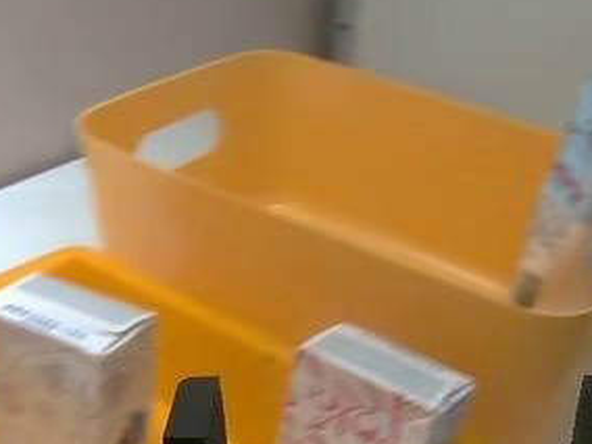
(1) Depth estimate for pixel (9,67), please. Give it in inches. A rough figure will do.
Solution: ~22 in
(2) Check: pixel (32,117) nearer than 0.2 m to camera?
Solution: no
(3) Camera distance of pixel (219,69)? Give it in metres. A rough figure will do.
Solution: ~0.53 m
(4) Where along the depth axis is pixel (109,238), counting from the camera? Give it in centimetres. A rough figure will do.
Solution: ~44 cm
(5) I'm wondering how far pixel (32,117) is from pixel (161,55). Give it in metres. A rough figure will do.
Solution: ~0.13 m
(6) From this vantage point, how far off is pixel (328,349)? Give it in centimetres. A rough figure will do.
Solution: ~30 cm
